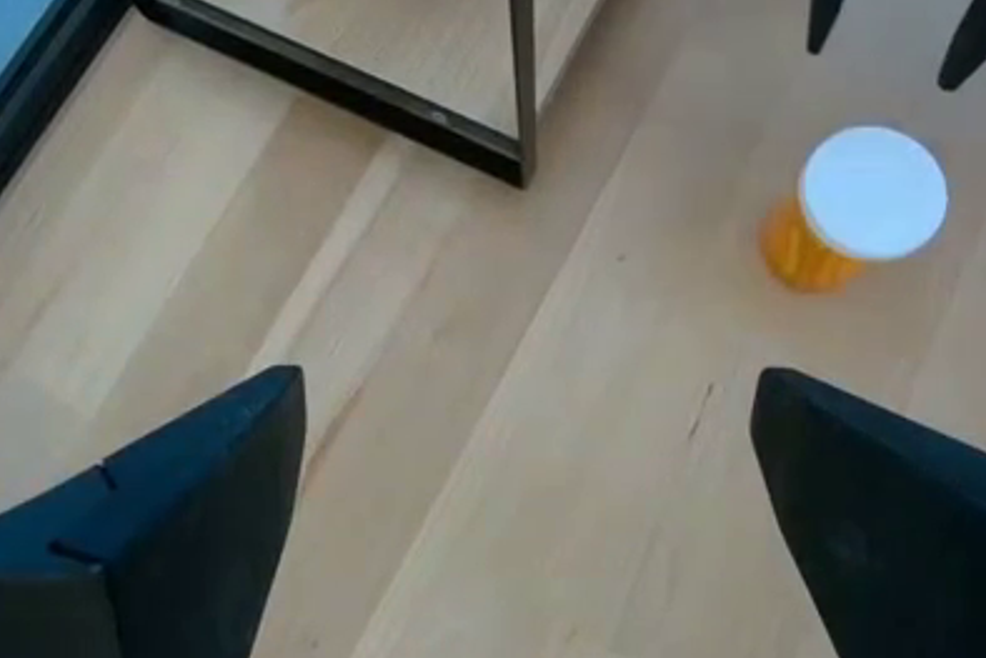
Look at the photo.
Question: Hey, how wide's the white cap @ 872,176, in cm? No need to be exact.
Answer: 5

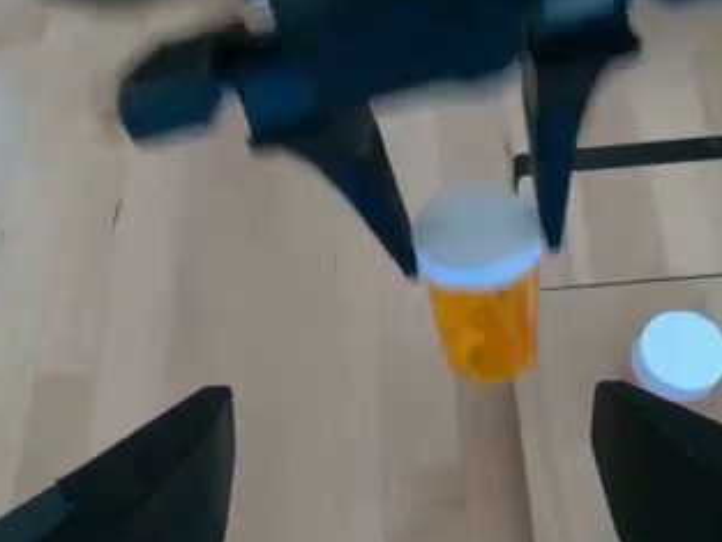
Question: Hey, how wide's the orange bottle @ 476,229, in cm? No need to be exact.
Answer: 4

